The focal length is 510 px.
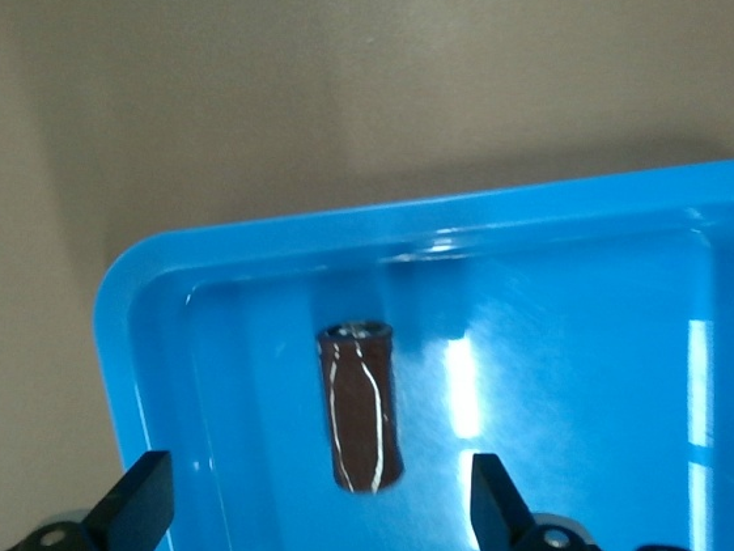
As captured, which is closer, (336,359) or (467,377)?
(336,359)

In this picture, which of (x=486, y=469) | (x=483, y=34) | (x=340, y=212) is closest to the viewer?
(x=486, y=469)

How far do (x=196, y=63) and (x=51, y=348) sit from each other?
0.14 meters

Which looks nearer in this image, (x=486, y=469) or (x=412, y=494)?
(x=486, y=469)

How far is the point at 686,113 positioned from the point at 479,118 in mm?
80

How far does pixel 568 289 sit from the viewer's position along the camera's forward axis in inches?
8.20

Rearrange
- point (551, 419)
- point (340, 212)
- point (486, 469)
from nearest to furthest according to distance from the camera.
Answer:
point (486, 469) → point (340, 212) → point (551, 419)

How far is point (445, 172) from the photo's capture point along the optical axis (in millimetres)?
203

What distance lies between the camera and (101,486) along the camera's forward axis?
22.6 centimetres

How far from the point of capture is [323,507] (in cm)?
22.4

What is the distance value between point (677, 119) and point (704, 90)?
1.4 cm

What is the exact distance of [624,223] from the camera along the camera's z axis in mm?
191

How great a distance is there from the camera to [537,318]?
0.21 m

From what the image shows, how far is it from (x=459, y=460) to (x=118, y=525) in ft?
0.48

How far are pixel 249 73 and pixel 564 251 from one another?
14.3cm

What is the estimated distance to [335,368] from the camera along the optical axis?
188mm

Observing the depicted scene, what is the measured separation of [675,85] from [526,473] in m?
0.17

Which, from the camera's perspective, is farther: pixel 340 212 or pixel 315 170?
pixel 315 170

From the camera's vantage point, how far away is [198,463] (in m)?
0.21

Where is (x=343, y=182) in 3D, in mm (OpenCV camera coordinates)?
(-10, -37, 204)

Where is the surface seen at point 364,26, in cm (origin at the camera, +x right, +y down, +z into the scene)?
(-0.1, -9.5, 19.5)

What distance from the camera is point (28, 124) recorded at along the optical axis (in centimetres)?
20.2

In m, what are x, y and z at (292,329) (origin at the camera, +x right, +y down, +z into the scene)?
(-0.031, 0.023, 0.211)
